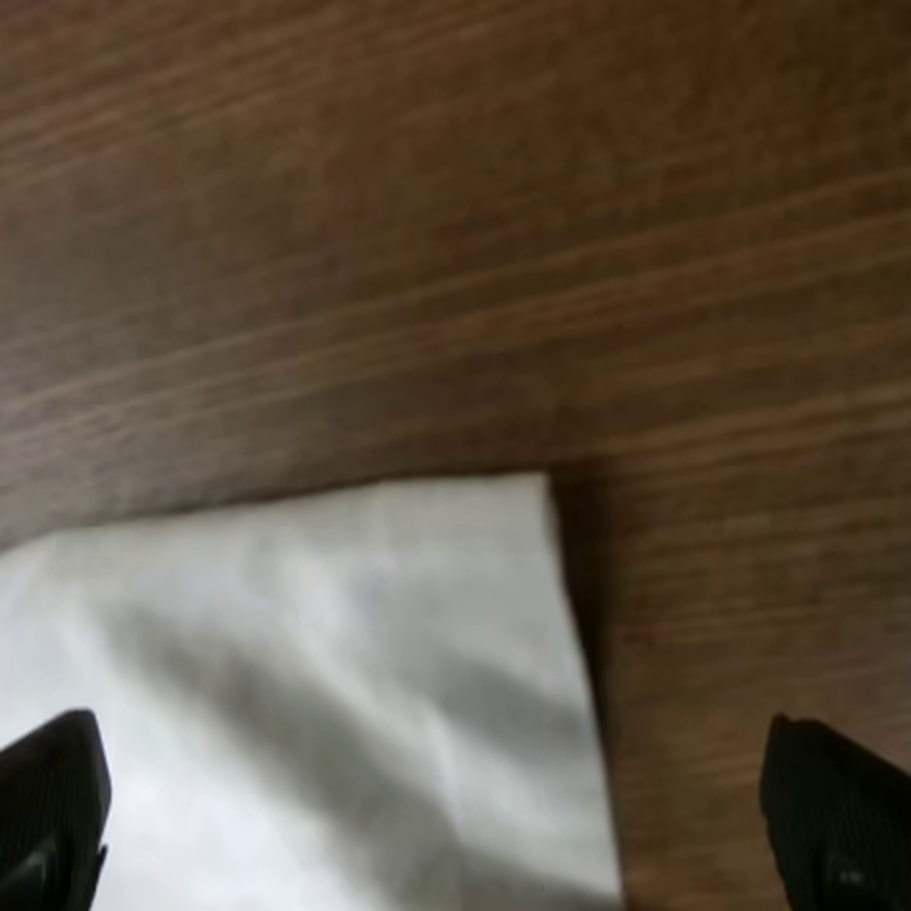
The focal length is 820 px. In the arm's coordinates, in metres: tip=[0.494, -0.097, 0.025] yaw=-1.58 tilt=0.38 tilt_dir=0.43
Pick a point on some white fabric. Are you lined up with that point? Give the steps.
White fabric: at (312, 646)
Going straight down, the gripper lands at: (488, 663)
Error right in the image: about -0.029 m
Error up in the image: about 0.001 m
Image right, in the arm's axes = (cos(yaw), sin(yaw)) = (cos(-1.58), sin(-1.58)) = (-0.009, -1.000)
Image up, in the arm's axes = (-sin(yaw), cos(yaw)) = (1.000, -0.009)
Move = error right * image right + error up * image up = -0.029 * (-0.009, -1.000) + 0.001 * (1.000, -0.009) = (0.001, 0.029) m
New position = tip + move = (0.494, -0.097) + (0.001, 0.029) = (0.495, -0.068) m
Distance to move = sqrt(0.001^2 + 0.029^2) = 0.029 m
Lined up (within 0.02 m)? 0.029 >= 0.02, so no
